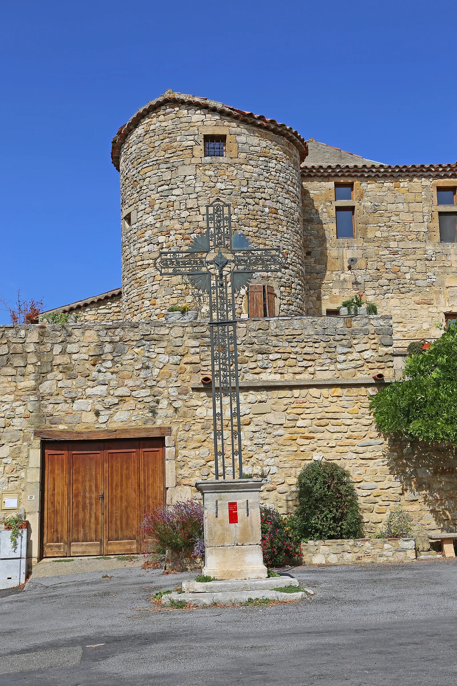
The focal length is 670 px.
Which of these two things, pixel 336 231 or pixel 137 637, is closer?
pixel 137 637

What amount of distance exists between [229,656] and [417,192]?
671 inches

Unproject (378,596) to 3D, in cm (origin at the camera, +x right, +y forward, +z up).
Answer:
(164, 734, -277)

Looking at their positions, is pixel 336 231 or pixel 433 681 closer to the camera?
pixel 433 681

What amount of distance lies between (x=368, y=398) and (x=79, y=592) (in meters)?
5.83

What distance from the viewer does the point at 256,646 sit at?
209 inches

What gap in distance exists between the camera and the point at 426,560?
10.2m

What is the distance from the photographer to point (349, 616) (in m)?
6.28

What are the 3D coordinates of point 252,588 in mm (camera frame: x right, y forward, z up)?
(265, 7281, -2662)

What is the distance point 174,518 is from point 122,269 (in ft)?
29.8

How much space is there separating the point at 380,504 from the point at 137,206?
31.4 feet

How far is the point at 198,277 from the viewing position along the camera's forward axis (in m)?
10.6

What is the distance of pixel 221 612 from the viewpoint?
22.0 ft

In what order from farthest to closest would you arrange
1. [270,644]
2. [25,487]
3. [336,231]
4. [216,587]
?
[336,231] > [25,487] > [216,587] > [270,644]

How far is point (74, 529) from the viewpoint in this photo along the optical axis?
11453 millimetres

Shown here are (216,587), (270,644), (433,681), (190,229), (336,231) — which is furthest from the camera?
(336,231)

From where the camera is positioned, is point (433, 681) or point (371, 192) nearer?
point (433, 681)

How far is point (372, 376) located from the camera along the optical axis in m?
11.9

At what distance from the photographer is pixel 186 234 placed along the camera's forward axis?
16.0 meters

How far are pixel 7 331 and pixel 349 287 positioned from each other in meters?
10.5

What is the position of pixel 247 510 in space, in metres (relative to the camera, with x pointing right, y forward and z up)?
(0.22, 7.83, -1.96)

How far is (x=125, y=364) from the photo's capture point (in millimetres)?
11781

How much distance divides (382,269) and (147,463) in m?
10.6
